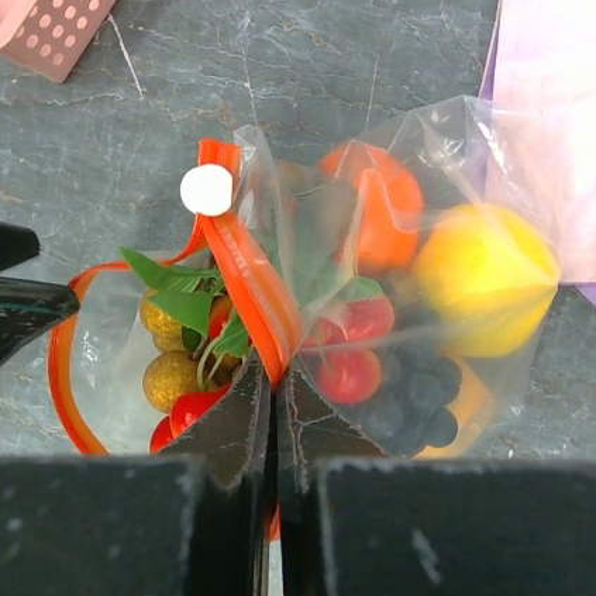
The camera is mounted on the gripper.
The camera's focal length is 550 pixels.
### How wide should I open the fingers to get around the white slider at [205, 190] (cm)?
About 1.5 centimetres.

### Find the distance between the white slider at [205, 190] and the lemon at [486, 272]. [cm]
Straight line: 16.1 centimetres.

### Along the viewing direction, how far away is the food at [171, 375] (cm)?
22.7 centimetres or so.

